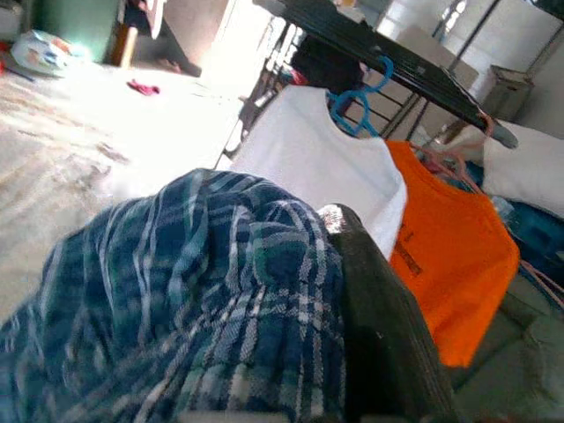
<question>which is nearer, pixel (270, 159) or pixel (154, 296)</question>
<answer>pixel (154, 296)</answer>
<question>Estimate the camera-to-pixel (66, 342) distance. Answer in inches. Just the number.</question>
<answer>4.3</answer>
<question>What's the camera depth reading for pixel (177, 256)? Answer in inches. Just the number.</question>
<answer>3.6</answer>
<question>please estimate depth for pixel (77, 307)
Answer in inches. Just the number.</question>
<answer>4.4</answer>
